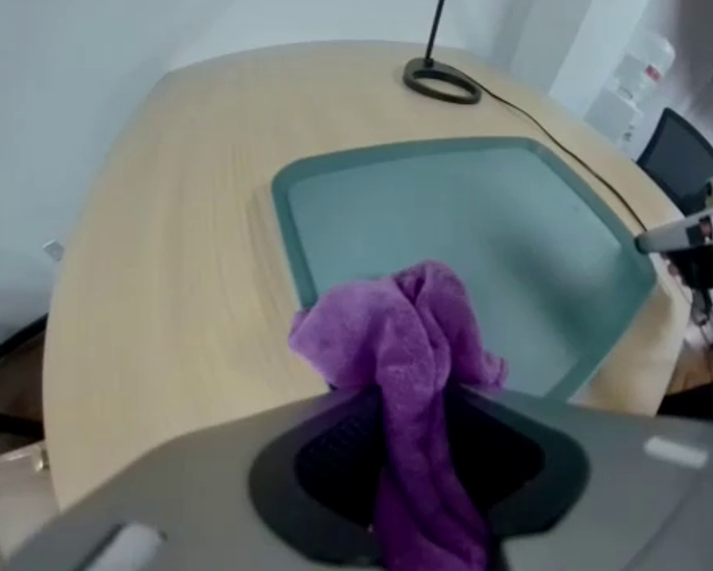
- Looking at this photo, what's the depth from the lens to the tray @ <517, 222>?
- 0.179 m or so.
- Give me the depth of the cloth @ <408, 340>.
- I'd say 0.108 m.
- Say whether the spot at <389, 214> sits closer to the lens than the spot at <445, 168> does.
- yes
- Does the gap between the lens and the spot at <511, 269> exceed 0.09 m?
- yes
